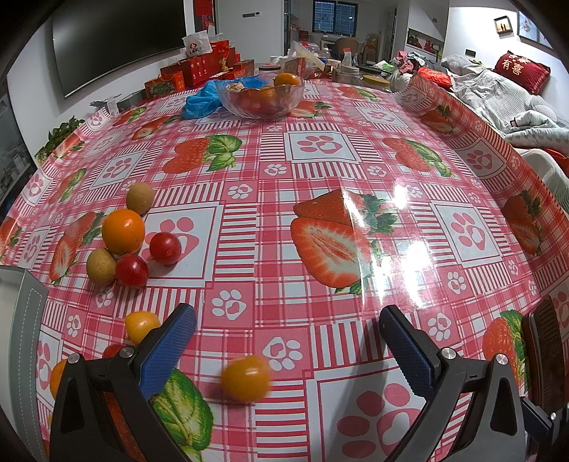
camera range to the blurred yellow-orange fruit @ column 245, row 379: 3.0in
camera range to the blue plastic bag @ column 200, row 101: 11.0in
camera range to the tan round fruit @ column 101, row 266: 4.2in
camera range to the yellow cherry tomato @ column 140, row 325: 3.6in
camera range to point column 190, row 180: 7.3in
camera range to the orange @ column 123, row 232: 4.6in
